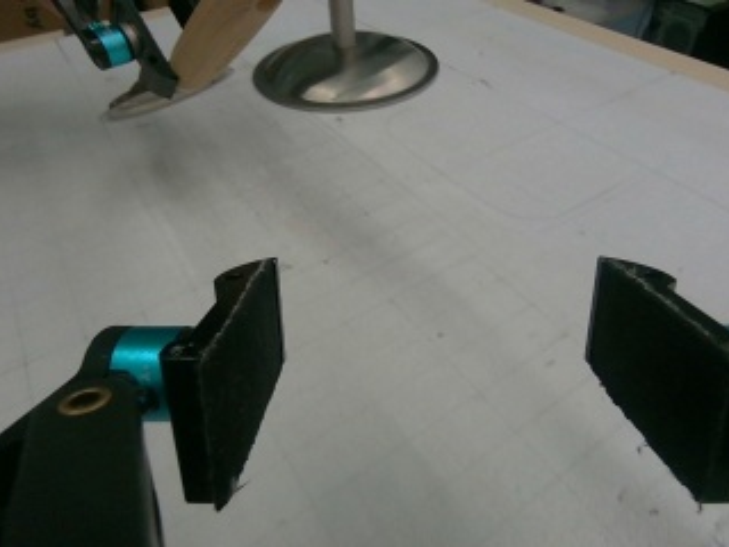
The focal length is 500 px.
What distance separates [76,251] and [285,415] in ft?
0.51

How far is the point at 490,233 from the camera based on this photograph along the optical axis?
24.4cm

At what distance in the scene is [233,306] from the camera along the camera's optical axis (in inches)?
3.25

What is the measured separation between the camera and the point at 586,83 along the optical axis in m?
0.36

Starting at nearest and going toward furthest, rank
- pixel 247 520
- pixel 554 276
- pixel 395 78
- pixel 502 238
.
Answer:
1. pixel 247 520
2. pixel 554 276
3. pixel 502 238
4. pixel 395 78

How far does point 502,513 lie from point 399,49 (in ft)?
1.19

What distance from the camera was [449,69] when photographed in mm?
389

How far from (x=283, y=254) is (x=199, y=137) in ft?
0.46

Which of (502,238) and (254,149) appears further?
(254,149)

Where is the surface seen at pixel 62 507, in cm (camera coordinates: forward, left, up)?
(4.8, 2.9, -2.2)

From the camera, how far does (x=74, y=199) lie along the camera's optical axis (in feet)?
0.95

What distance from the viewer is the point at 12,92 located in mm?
399

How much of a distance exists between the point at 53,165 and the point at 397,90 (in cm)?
23.4

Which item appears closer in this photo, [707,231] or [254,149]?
[707,231]

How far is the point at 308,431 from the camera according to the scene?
176 millimetres

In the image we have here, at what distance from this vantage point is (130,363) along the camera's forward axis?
75 mm

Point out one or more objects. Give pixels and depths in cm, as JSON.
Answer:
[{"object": "wooden handle", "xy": [215, 39], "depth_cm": 21.0}]

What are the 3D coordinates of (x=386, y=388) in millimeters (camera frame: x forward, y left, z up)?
(186, -8, -43)
